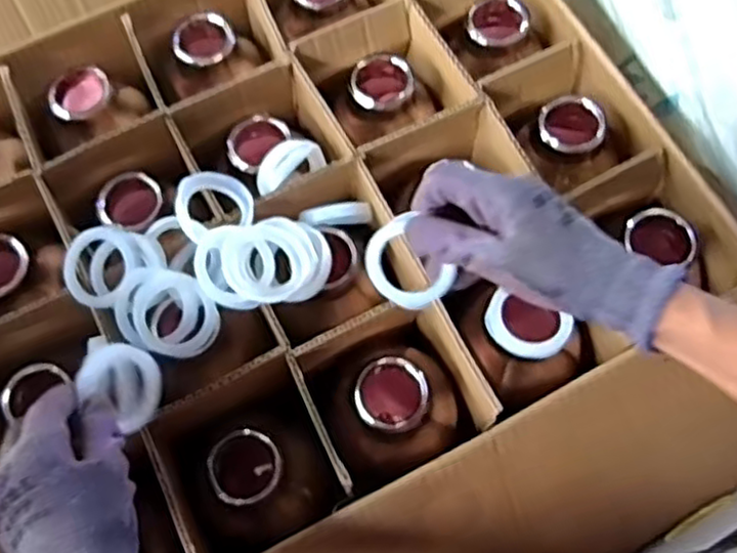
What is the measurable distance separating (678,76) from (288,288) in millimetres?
384

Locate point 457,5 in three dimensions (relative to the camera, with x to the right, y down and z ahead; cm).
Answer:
(7.9, -24.4, 64.8)

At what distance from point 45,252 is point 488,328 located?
0.358 meters

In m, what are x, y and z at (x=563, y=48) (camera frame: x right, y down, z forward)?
(0.162, -0.190, 0.604)

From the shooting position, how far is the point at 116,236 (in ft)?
1.656

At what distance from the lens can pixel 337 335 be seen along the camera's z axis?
0.511 metres

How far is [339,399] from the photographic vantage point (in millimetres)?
528

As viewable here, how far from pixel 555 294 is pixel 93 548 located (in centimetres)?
28.2

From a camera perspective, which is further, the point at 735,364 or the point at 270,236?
the point at 270,236

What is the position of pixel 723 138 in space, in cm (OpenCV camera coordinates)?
(29.2, -11.3, 60.1)

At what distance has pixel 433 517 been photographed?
483 mm

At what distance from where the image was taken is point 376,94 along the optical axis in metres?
0.618

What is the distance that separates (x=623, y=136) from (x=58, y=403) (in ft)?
1.626

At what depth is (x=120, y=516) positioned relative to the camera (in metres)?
0.375

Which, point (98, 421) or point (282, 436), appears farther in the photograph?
point (282, 436)

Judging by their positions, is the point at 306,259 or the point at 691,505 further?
the point at 691,505

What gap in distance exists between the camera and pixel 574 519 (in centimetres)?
57.6

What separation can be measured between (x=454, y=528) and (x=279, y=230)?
24.7cm

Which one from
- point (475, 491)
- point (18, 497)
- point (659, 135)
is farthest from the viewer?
point (659, 135)

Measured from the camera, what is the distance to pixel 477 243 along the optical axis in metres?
0.410

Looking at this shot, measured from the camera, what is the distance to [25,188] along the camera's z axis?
571mm

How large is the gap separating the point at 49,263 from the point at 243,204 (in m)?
0.170

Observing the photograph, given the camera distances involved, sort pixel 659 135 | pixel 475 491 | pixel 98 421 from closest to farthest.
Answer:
pixel 98 421 → pixel 475 491 → pixel 659 135
